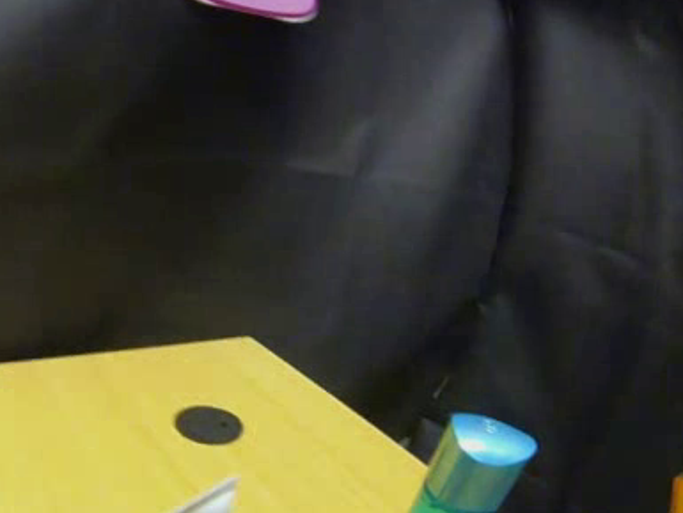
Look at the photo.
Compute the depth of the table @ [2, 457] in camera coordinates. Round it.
27 centimeters.
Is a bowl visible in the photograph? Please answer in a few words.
No bowl is visible.
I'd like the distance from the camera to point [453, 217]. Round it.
Around 70 centimeters.
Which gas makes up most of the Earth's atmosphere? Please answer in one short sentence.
Nitrogen makes up most of the Earth's atmosphere.
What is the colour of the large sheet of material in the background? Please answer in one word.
Black
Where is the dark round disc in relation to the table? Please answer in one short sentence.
The disc is on the top surface of the table.
